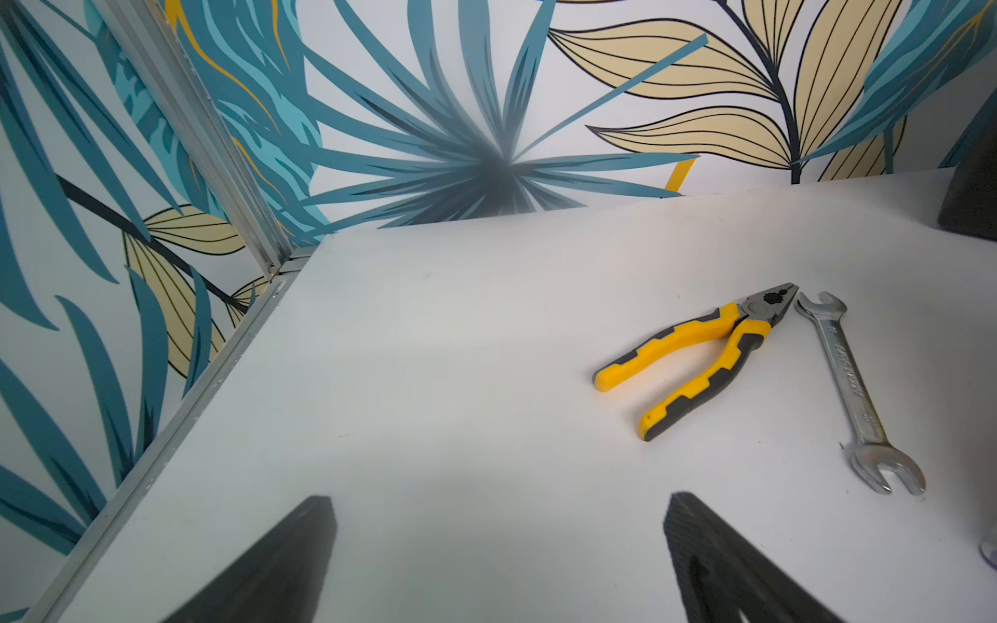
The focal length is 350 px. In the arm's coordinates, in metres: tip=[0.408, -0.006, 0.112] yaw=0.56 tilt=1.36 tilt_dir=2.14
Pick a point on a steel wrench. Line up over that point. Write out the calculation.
Steel wrench: pixel (874, 455)
Where the gripper would land: (517, 609)
Gap right in the image ≈ 0.191 m
Gap up in the image ≈ 0.054 m
Image right, in the arm's axes = (cos(yaw), sin(yaw)) = (cos(0.56), sin(0.56)) = (0.847, 0.531)
Image up, in the arm's axes = (-sin(yaw), cos(yaw)) = (-0.531, 0.847)
Move = gap right · image right + gap up · image up = 0.191 · (0.847, 0.531) + 0.054 · (-0.531, 0.847) = (0.133, 0.147) m
Goal = tip + move = (0.408, -0.006) + (0.133, 0.147) = (0.541, 0.141) m
Length of the move = √(0.133² + 0.147²) = 0.198 m
Already lined up (within 0.02 m)? 0.198 ≥ 0.02, so no
